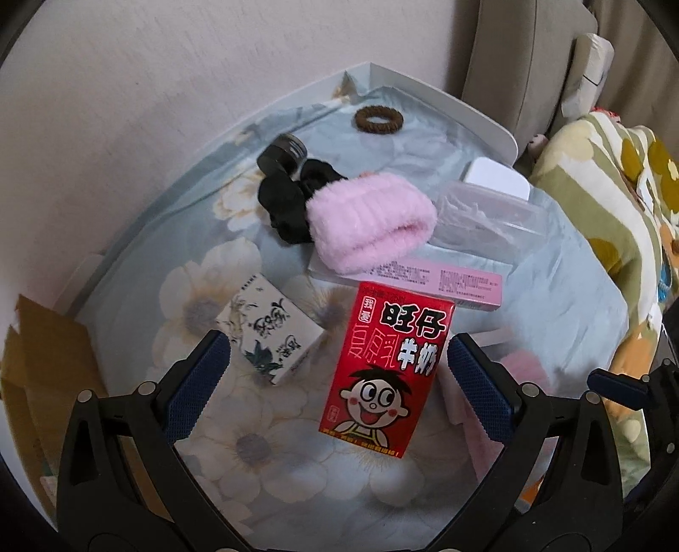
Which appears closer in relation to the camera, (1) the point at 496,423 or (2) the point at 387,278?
(1) the point at 496,423

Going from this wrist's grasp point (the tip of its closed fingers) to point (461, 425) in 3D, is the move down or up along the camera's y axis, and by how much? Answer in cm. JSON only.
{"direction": "down", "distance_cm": 6.5}

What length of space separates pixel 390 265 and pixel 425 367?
0.264 feet

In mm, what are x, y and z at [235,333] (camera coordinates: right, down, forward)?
(-72, 42, 167)

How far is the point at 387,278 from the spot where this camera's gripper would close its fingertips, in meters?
0.058

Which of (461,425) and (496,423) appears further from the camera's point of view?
(461,425)

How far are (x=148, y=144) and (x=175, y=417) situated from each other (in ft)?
0.901

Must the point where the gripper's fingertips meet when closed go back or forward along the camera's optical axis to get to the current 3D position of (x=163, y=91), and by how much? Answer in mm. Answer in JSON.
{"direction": "forward", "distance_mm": 48}

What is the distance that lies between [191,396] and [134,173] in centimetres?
26.0

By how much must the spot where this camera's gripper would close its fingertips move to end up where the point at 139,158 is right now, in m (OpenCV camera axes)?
(-0.212, -0.155, 0.067)

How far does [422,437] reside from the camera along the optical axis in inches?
5.33

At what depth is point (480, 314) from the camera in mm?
164

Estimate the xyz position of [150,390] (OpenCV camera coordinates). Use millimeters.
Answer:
(-60, 37, 60)

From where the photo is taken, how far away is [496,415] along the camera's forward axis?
0.062 meters

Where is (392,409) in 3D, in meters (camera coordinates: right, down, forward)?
(0.023, 0.062, 0.105)

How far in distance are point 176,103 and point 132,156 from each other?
0.073 meters

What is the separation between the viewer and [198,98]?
21.0 centimetres

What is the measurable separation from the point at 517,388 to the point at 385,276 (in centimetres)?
11.5

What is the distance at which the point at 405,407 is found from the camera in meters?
0.104

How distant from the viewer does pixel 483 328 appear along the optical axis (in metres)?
0.159

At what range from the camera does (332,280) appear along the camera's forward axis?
0.184 m

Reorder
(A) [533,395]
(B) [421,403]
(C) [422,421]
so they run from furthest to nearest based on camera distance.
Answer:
(C) [422,421] > (B) [421,403] > (A) [533,395]

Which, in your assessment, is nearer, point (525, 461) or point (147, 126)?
point (525, 461)

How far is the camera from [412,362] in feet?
0.353

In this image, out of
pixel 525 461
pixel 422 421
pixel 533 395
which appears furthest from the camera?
pixel 422 421

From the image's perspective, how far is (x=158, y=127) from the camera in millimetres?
197
